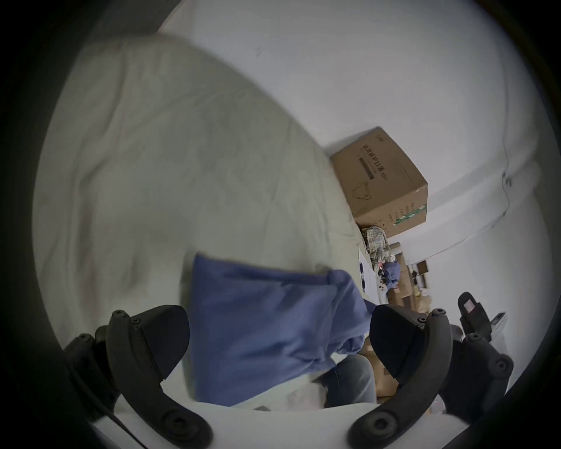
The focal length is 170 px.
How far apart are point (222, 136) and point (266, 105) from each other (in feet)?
1.581

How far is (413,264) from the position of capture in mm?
2214

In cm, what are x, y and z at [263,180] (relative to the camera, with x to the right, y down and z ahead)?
(-3.6, -9.0, 32.7)

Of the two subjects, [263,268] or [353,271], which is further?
[353,271]

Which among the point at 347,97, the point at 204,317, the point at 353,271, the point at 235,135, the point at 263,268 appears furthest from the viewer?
the point at 347,97

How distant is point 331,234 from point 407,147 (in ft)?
4.448

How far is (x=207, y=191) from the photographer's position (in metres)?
0.210

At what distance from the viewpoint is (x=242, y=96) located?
467 millimetres

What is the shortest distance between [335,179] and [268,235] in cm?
82.7

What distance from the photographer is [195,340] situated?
119 millimetres

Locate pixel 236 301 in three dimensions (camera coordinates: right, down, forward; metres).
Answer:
(-0.049, 0.084, 0.166)

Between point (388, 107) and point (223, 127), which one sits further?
point (388, 107)

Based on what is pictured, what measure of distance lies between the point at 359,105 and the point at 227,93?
3.054 feet

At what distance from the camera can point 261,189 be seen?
0.309 meters

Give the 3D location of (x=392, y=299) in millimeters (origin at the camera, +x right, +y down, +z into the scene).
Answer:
(859, 574, 1001)

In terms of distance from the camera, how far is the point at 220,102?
33.7 centimetres

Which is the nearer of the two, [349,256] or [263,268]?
[263,268]

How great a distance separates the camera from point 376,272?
2.844 feet

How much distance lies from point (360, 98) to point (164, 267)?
50.48 inches

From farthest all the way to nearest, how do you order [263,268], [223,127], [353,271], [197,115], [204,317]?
1. [353,271]
2. [223,127]
3. [197,115]
4. [263,268]
5. [204,317]

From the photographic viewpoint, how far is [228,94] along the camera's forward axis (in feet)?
1.296

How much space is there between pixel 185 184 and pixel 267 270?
16.2 cm

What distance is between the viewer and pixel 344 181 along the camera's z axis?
1053 mm
